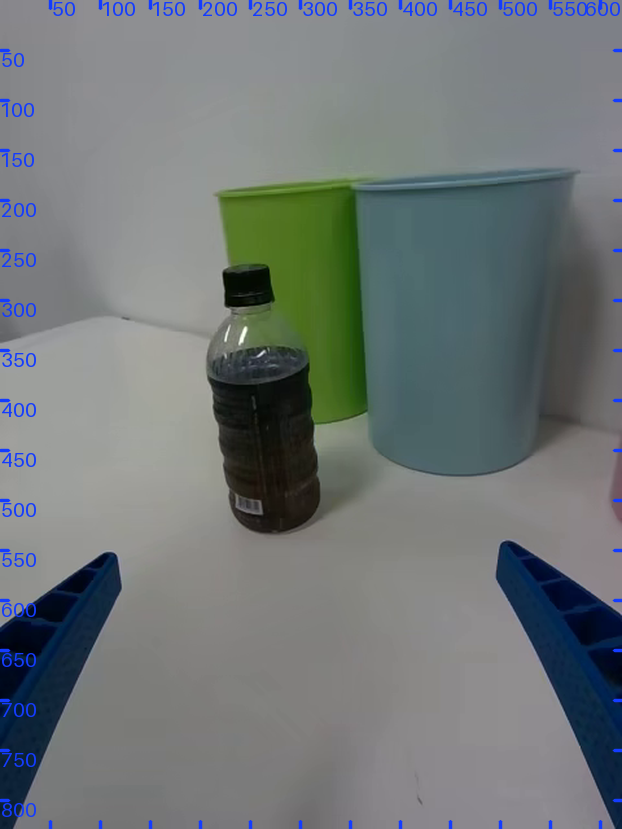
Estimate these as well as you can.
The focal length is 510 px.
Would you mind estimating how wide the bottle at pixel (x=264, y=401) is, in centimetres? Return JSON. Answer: {"estimate_cm": 6.5}
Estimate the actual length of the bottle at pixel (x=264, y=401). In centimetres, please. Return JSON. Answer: {"estimate_cm": 18.4}
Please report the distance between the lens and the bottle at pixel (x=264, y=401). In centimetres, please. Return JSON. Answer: {"estimate_cm": 32.0}
